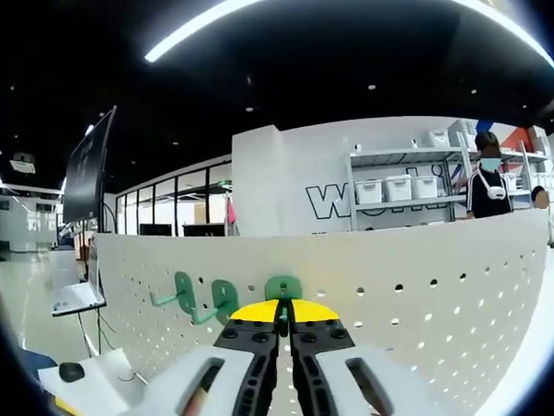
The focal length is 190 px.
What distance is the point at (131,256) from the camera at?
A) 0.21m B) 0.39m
A)

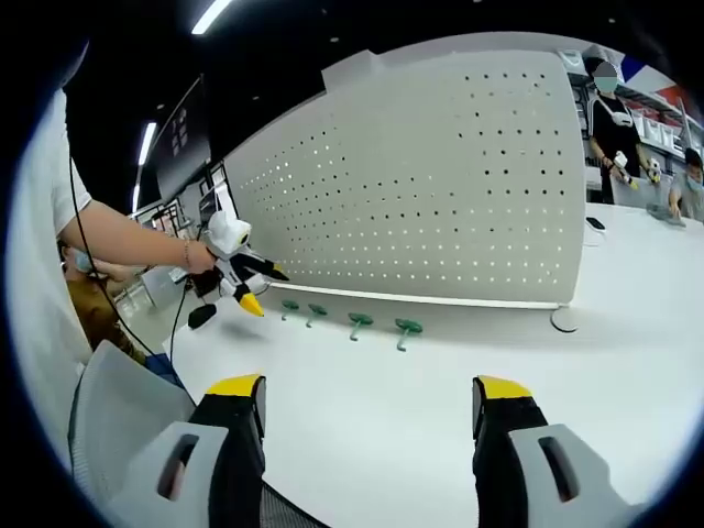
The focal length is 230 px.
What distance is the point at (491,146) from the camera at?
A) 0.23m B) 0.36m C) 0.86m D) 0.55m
A)

